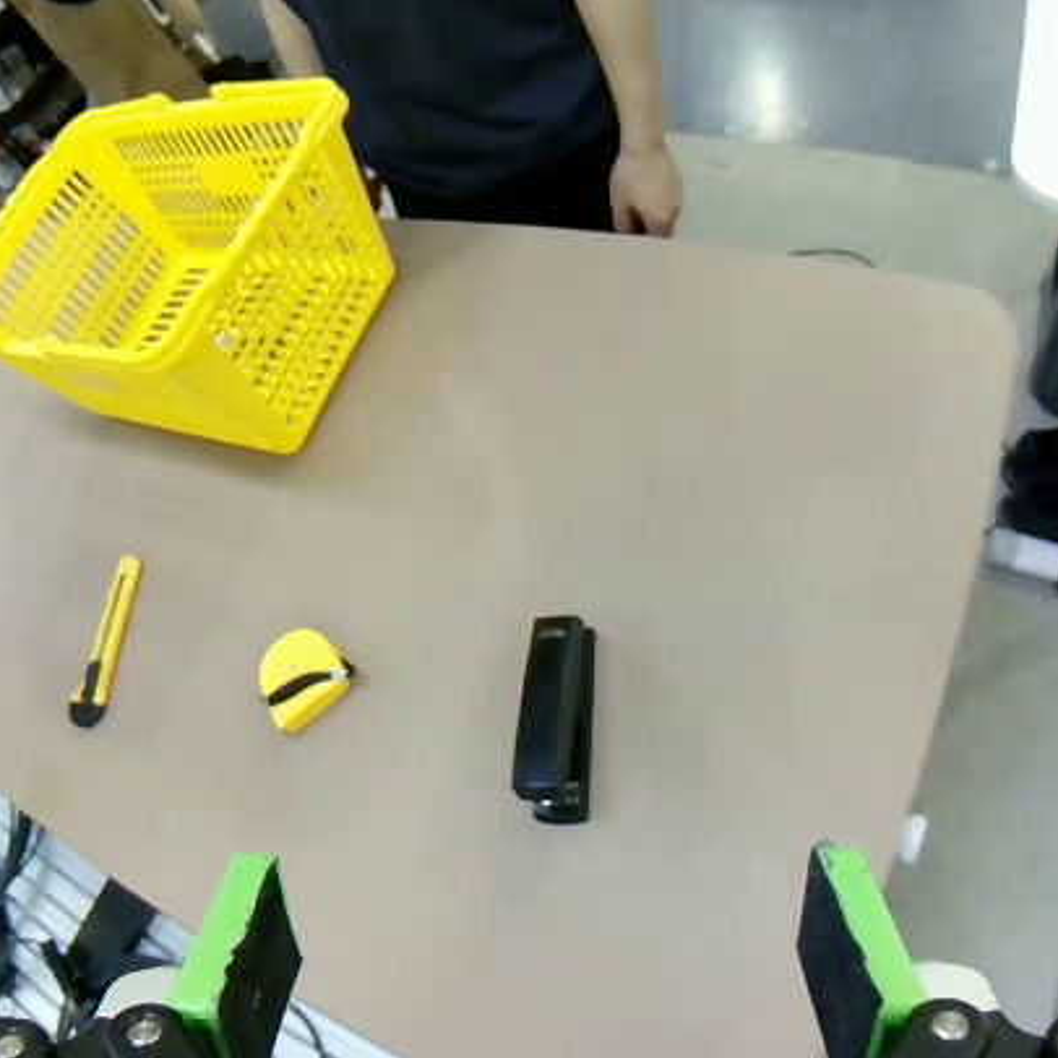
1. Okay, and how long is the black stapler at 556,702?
0.120 meters
